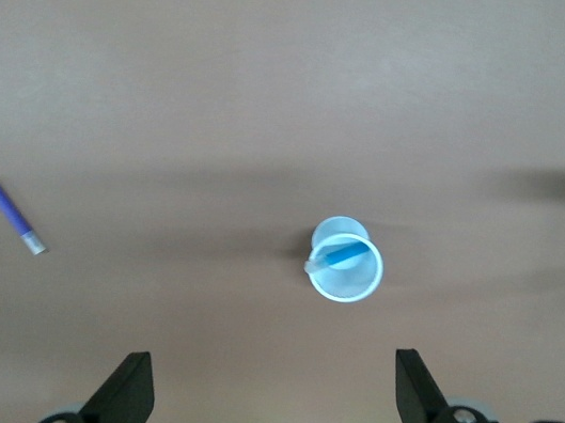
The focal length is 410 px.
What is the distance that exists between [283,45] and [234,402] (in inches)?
21.90

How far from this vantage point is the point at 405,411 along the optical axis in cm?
13.1

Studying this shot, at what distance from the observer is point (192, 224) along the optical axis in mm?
617

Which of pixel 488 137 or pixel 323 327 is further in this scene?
pixel 323 327

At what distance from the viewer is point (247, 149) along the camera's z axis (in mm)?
582

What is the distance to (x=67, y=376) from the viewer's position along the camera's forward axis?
70.6 centimetres

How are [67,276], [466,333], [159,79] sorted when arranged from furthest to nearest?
1. [67,276]
2. [466,333]
3. [159,79]

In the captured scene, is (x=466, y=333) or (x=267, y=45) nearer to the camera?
(x=267, y=45)

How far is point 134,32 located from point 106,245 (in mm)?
311

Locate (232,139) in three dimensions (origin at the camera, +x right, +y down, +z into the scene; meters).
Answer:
(-0.070, -0.101, 0.581)

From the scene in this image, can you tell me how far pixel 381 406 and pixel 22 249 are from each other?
2.023 feet

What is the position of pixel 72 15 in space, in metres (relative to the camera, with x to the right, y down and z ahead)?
(-0.285, -0.266, 0.566)

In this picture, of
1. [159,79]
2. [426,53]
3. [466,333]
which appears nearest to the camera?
[426,53]

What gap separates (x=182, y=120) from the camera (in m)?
0.58

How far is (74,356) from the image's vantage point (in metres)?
0.69

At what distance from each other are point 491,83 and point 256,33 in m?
0.32

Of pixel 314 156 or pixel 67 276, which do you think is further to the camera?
pixel 67 276

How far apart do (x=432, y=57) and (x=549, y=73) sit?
0.15 meters

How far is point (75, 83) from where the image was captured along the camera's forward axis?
588 millimetres

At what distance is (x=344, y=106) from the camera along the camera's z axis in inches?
21.79

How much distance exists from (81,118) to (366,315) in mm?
506

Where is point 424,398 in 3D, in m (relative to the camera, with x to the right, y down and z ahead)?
(0.040, 0.052, 0.114)

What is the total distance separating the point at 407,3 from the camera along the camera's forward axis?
51.5 centimetres
